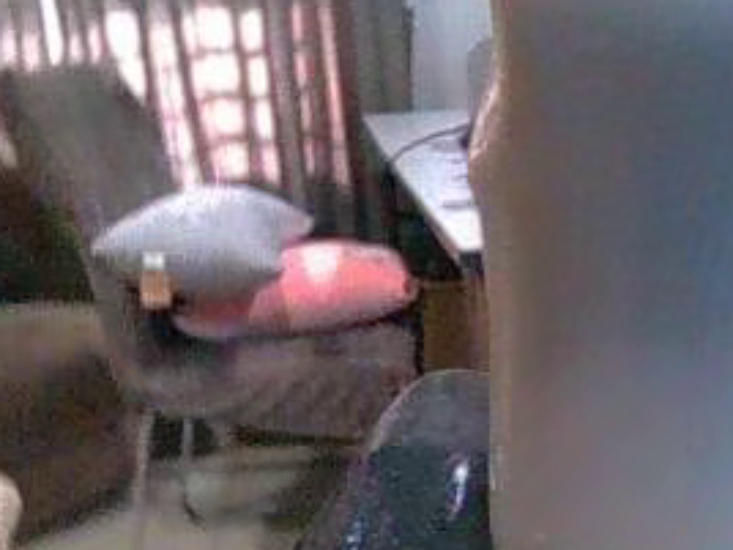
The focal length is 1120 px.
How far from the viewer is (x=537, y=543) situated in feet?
0.209

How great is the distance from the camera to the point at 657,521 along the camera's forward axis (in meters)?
0.059

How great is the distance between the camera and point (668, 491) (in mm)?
59

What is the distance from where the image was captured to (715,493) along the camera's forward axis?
0.192 feet

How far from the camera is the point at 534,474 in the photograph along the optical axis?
63 millimetres

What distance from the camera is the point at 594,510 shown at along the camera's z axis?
0.199ft
